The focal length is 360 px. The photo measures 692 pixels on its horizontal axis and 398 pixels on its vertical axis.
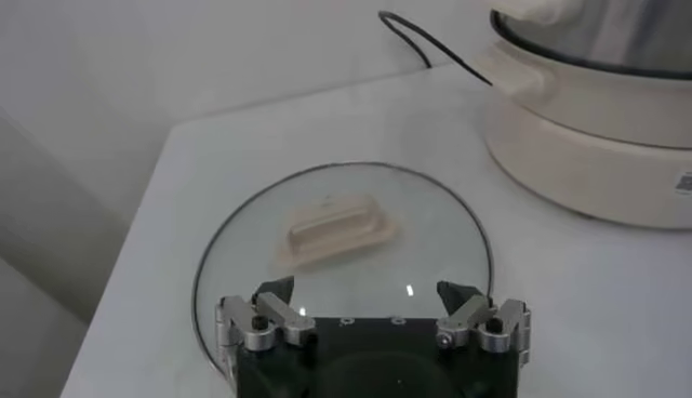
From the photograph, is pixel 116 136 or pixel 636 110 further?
pixel 116 136

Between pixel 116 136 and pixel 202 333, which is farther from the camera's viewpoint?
pixel 116 136

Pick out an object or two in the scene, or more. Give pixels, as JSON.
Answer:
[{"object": "glass lid", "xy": [346, 233]}]

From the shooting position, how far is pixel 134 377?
0.296 meters

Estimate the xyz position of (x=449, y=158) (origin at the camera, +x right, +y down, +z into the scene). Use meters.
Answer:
(0.124, -0.052, 0.437)

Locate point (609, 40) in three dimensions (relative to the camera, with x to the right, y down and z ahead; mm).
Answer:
(187, -114, 252)

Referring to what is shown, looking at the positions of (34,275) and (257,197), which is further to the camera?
(34,275)

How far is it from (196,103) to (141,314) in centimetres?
37.6

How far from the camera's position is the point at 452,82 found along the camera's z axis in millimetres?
567

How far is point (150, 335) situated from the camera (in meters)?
0.323

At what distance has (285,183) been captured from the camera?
0.436m

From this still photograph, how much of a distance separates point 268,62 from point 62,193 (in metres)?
0.466

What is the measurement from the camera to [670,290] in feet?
0.923

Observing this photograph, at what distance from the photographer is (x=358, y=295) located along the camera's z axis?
0.314 metres

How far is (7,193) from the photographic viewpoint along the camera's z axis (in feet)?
2.098

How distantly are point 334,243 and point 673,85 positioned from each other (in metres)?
0.275

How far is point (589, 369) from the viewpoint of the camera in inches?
9.84

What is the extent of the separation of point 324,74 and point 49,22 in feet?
1.285
